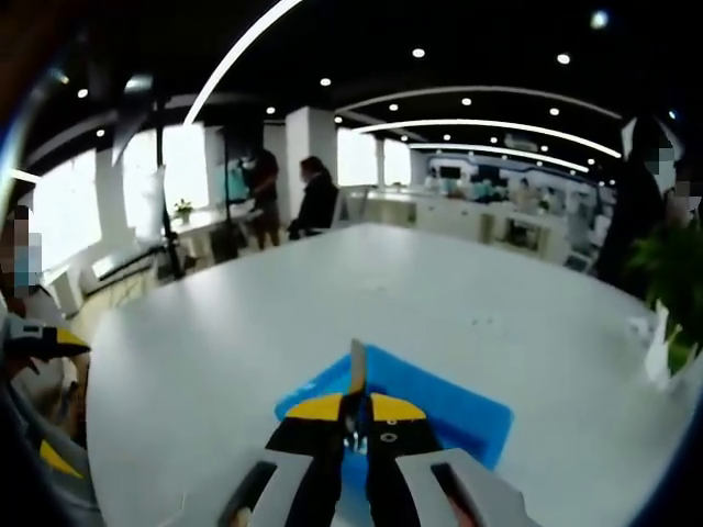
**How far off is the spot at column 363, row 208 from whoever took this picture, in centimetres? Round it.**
185

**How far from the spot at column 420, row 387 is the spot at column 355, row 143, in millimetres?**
5127

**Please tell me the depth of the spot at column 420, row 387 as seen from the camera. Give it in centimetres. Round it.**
21

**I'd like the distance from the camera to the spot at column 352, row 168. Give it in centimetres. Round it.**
450

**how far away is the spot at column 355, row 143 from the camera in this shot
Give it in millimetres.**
4362

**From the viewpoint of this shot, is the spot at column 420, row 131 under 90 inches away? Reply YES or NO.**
NO.

